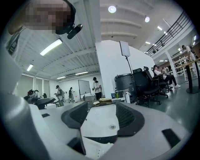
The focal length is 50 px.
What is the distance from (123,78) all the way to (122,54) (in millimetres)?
715

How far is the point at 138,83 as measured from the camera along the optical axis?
3.974 ft

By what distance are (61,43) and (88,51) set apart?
48.77 inches

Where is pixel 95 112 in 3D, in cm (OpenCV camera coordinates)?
(-4.2, 36.9, 45.1)

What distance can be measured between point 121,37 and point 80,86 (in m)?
6.609

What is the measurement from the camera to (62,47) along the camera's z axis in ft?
5.157

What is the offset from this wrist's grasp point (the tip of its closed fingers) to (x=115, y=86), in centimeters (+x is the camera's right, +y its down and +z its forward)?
(56.1, 21.4, 145.2)

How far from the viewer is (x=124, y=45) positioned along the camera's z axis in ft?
3.320

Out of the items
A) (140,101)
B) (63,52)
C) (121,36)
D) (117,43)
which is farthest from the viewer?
(121,36)

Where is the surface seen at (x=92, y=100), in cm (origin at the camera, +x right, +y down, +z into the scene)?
(-23.3, 70.1, 142.4)

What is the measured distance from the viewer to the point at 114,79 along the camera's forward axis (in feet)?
5.305

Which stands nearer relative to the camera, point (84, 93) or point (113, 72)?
point (113, 72)

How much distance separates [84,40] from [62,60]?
5.369 ft

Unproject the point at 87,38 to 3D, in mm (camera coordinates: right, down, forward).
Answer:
(-510, -1599, 1550)

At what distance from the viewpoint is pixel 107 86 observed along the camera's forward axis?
53.58 inches

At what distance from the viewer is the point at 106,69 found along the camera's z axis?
1424 mm

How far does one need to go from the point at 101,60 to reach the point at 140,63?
7.573 ft

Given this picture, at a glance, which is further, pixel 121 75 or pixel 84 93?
pixel 84 93

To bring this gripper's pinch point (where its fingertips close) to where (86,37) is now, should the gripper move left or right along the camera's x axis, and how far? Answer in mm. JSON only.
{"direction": "left", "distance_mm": 538}

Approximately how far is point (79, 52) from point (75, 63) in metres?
1.304

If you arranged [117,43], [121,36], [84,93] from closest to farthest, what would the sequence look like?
[117,43]
[84,93]
[121,36]

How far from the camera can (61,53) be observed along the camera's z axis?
1856 millimetres

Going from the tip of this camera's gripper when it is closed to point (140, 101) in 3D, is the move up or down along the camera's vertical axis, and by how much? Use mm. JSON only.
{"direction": "down", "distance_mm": 717}

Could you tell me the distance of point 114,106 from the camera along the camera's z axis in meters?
0.520

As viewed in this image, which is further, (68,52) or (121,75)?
(68,52)

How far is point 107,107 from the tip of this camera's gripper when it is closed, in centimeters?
53.3

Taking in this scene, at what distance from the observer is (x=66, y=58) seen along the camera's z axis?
2.143m
